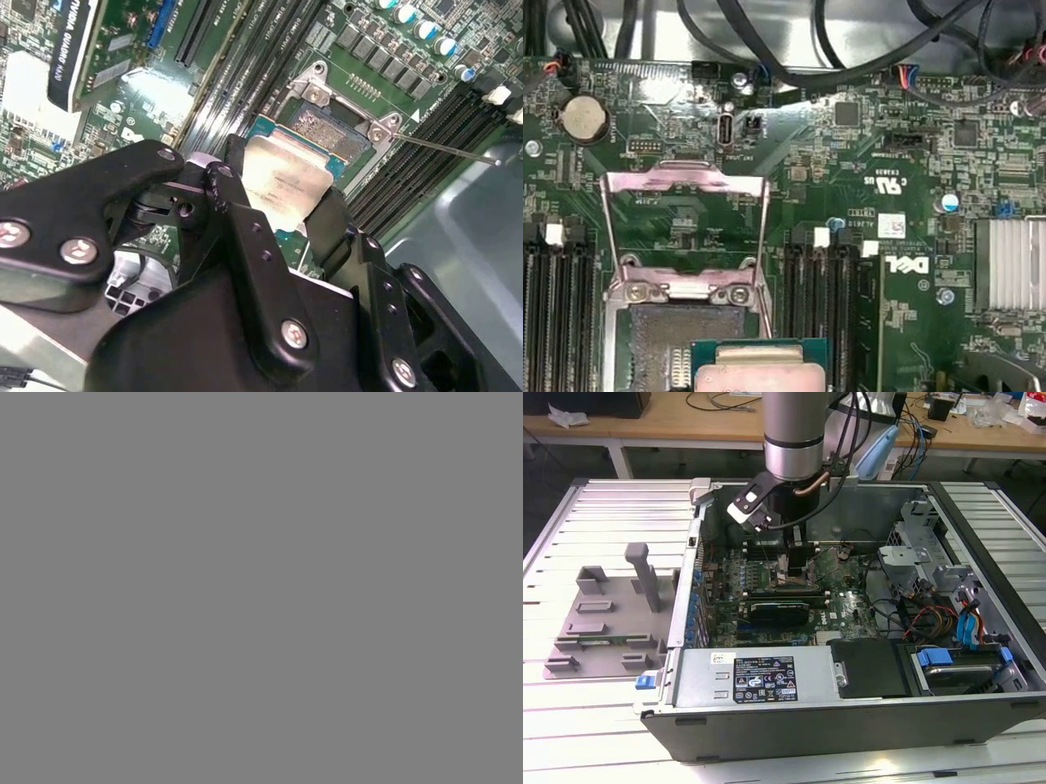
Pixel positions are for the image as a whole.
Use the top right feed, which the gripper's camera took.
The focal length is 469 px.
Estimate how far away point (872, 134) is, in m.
0.224
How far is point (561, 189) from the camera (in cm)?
21.7
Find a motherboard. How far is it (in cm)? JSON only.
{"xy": [913, 202], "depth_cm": 22.3}
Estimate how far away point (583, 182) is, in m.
0.217
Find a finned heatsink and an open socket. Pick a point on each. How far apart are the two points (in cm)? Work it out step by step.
Finned heatsink: pixel (1029, 263), depth ~ 21.5 cm
Open socket: pixel (674, 354), depth ~ 21.2 cm
Difference in the image plane ~ 17.0 cm
Depth difference = 21.5 - 21.2 = 0.3 cm
Total distance = sqrt(difference in the image plane**2 + depth difference**2) = sqrt(17.0**2 + 0.3**2) = 17.0 cm
